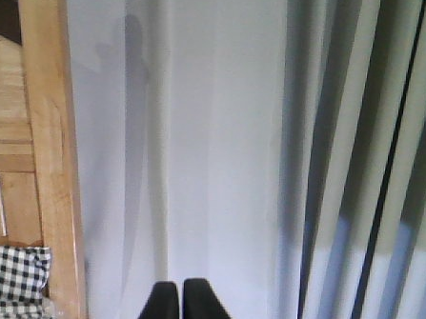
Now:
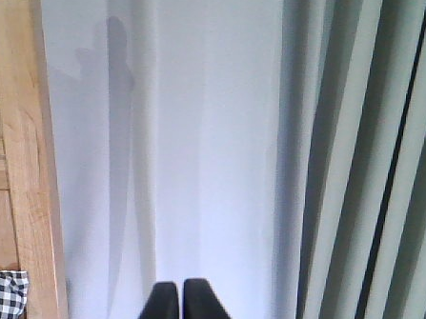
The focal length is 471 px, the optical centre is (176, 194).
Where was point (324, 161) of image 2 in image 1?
[326, 151]
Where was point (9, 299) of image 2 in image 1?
[33, 273]
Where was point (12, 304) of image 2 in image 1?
[36, 277]
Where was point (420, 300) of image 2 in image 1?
[417, 285]
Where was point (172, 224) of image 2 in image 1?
[182, 207]
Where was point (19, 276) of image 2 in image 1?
[42, 252]
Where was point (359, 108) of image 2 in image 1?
[359, 101]
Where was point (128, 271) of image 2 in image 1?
[141, 252]
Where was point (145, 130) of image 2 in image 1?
[159, 119]
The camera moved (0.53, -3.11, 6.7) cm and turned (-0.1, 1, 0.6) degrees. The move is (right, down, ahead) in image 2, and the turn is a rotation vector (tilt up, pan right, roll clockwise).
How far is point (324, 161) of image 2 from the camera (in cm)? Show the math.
Match in image 1: (326, 151)
Lens distortion: small
With the camera's turn undone = (326, 151) rotated by (0.1, -1, -0.6) degrees = (317, 149)
Shift in y = 149 - 161 = -12 px
Pixels from centre = 149 - 194 = -45 px
Depth = (focal length · move down - pixels from centre · move ahead) / shift = (471 · (-3.11) - (-45) · 6.7) / (-12) = (-1464.81 - (-301.5)) / (-12) = -1163.31 / (-12) = 96.9 cm
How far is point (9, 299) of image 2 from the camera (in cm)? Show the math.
Match in image 1: (33, 273)
Lens distortion: small
With the camera's turn undone = (33, 273) rotated by (0.1, -1, -0.6) degrees = (25, 274)
Shift in y = 274 - 299 = -25 px
Pixels from centre = 274 - 194 = 80 px
Depth = (focal length · move down - pixels from centre · move ahead) / shift = (471 · (-3.11) - 80 · 6.7) / (-25) = (-1464.81 - 536) / (-25) = -2000.81 / (-25) = 80.0 cm
